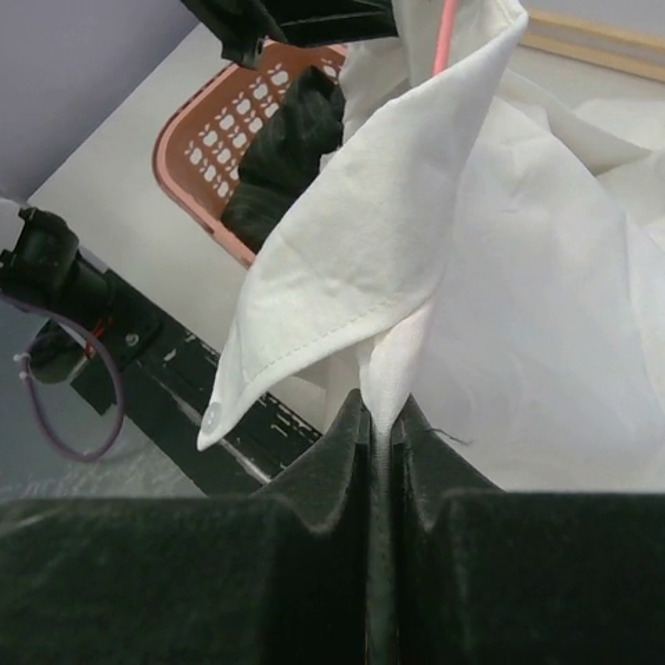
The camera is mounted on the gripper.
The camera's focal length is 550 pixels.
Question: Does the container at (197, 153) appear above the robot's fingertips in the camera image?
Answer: yes

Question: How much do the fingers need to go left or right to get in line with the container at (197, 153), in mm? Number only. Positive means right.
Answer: -173

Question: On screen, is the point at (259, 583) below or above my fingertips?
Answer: below

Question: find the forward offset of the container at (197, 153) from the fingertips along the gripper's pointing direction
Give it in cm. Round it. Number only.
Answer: 37

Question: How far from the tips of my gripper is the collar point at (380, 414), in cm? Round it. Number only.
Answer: 3

